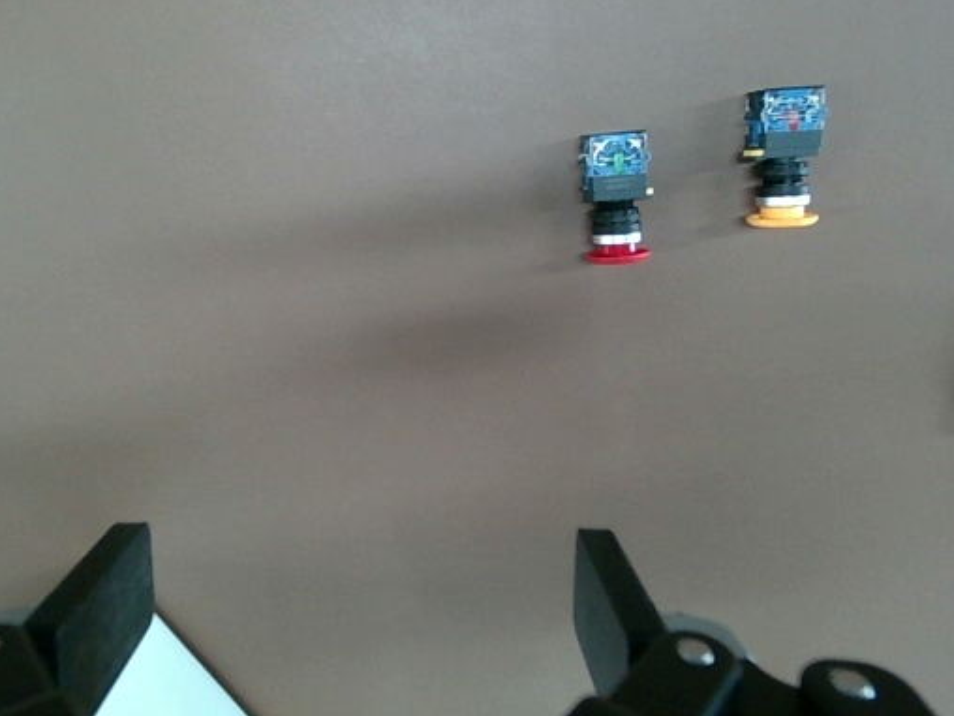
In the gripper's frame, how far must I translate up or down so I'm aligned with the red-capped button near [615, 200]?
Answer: For the arm to point straight at the red-capped button near [615, 200], its up/down shift in the gripper frame is 7.7 cm up.
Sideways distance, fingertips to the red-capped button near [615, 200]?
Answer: 13.1 cm to the right, more or less.
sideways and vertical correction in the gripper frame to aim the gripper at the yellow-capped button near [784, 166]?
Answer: Move the gripper 22.6 cm to the right and 9.7 cm up.
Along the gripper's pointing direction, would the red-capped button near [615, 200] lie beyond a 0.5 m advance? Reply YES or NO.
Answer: NO
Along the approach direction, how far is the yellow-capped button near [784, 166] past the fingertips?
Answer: That'd be 26.8 cm.
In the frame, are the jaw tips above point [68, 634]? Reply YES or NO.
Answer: YES.
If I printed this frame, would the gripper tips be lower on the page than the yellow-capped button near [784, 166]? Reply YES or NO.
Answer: YES.
